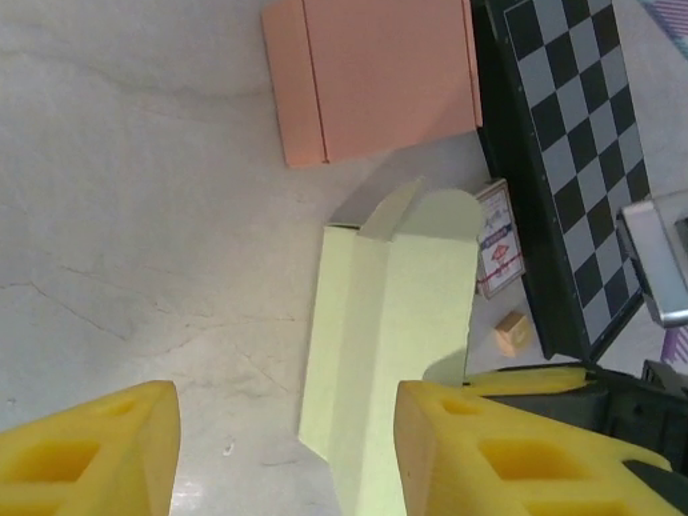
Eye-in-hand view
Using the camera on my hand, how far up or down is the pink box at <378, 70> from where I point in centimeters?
Up 0.7 cm
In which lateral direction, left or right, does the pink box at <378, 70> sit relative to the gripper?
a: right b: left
a
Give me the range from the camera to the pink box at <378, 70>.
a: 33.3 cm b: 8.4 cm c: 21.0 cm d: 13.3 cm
a
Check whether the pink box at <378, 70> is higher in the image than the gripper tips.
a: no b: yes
b
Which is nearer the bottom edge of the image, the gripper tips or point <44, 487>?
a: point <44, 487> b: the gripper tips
a
